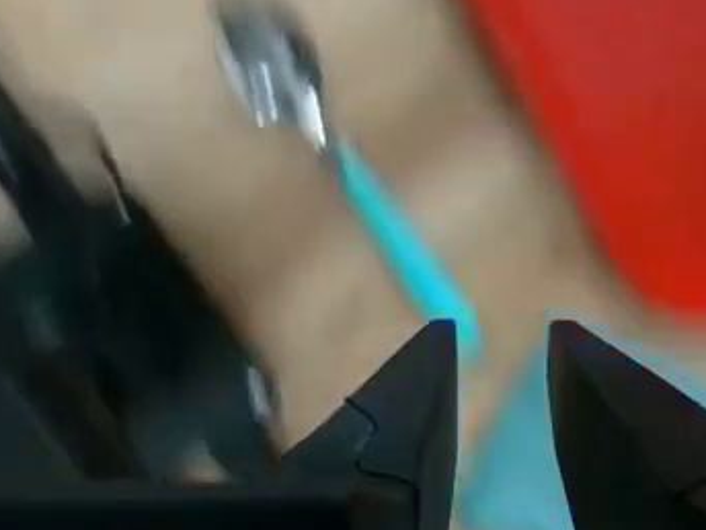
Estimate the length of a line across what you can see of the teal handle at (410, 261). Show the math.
Physical span ~ 12.3 cm
Opposite edges: (336, 160), (479, 353)
Apparent span = sqrt((479 - 336)**2 + (353 - 160)**2) = 240 px
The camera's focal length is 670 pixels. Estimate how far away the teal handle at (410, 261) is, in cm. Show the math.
Depth = focal length * physical span / apparent span = 670 * 12.3 / 240 = 34.3 cm
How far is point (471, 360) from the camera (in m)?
0.347
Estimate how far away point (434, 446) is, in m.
0.076
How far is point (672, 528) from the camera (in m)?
0.062
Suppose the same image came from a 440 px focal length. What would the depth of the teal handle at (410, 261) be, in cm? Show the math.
Depth = focal length * physical span / apparent span = 440 * 12.3 / 240 = 22.6 cm
